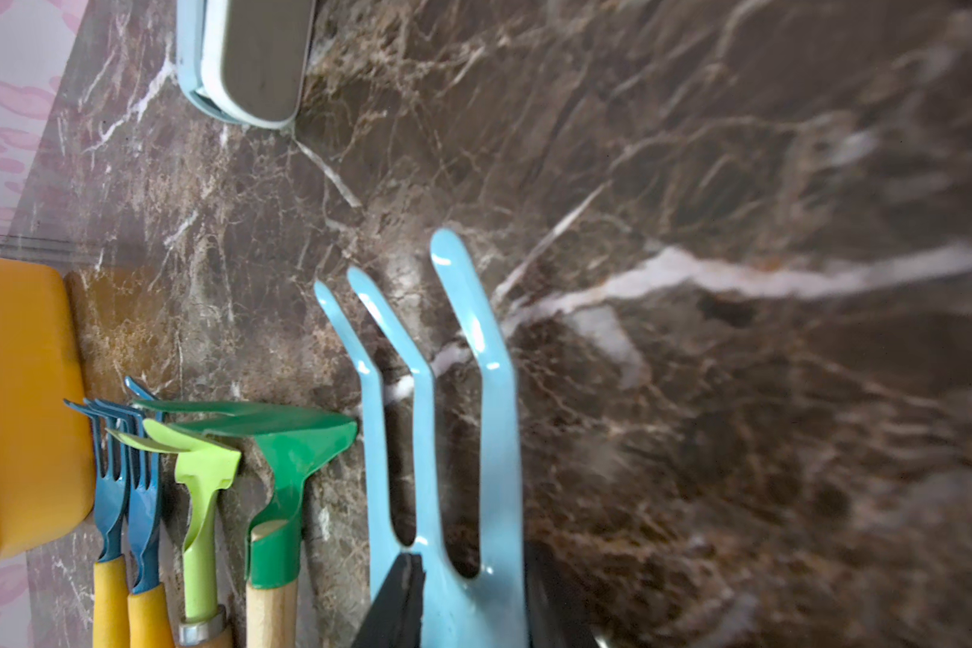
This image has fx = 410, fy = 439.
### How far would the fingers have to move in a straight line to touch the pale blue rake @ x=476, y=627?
0.9 centimeters

